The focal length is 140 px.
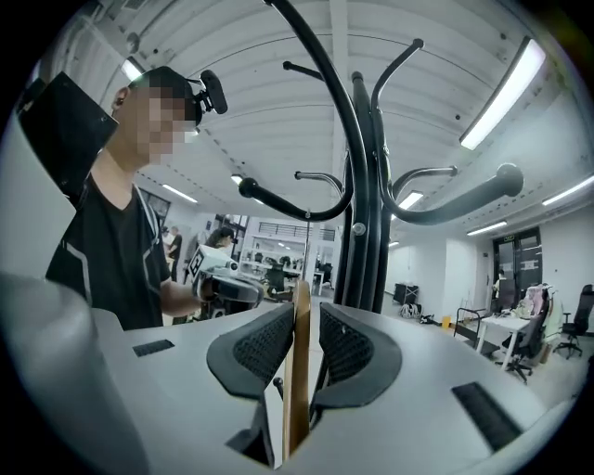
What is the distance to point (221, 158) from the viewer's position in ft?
7.015

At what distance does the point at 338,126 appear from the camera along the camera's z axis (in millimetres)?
1216

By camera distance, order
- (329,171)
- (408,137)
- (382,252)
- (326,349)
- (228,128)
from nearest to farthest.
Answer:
1. (326,349)
2. (382,252)
3. (408,137)
4. (228,128)
5. (329,171)

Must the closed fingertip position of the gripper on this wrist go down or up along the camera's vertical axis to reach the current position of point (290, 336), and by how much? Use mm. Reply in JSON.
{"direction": "down", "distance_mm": 26}

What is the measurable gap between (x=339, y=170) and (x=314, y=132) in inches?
25.65

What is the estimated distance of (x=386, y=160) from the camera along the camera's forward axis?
137 mm

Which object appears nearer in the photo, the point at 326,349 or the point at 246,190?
the point at 326,349

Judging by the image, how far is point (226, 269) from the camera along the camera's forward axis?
0.292 m

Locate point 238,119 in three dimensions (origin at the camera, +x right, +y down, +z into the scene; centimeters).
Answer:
(-84.0, -153.5, 142.8)

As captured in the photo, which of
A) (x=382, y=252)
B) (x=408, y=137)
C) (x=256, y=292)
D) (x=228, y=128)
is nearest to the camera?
(x=382, y=252)

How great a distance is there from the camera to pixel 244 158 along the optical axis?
2257 mm

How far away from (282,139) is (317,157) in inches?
24.22

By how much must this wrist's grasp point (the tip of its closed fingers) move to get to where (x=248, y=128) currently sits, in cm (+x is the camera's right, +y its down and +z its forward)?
(-75.3, -154.8, 148.6)

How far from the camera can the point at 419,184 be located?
1968mm

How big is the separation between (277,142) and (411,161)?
6.524 ft

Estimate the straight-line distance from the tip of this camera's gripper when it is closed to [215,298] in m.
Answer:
0.241

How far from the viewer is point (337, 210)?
146 millimetres

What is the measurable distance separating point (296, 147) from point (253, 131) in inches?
26.04

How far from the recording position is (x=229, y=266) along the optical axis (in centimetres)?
30.3

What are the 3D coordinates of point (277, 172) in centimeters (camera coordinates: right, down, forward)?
(-51.9, -127.9, 262.8)

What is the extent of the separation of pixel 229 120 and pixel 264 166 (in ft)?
3.616

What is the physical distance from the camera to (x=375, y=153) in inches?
5.64

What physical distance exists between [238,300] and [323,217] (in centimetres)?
20.5

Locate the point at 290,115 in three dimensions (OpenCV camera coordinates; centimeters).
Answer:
(-14.5, -143.9, 136.5)

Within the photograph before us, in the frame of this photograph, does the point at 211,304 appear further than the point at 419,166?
No

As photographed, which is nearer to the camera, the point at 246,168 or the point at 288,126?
the point at 288,126

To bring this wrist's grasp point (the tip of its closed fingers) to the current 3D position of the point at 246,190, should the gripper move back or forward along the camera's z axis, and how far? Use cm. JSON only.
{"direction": "forward", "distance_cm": 3.4}
